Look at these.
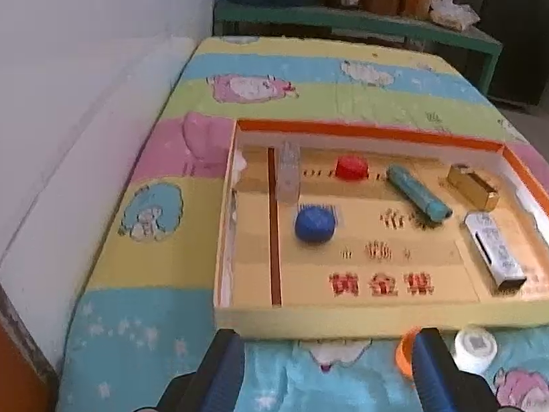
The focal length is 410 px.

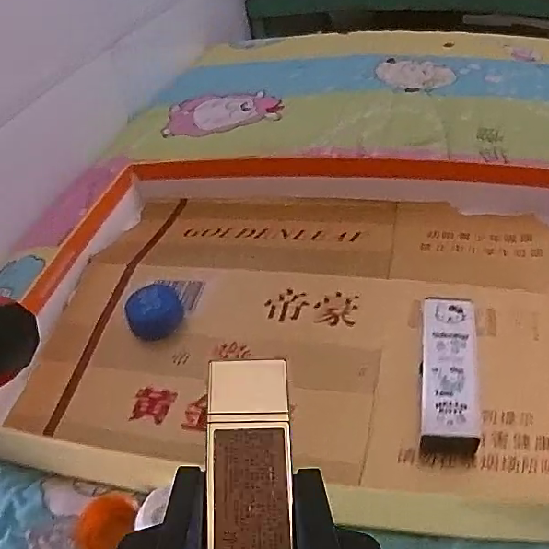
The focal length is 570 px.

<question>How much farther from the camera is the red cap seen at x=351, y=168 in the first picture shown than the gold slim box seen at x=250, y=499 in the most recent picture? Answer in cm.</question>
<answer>26.8</answer>
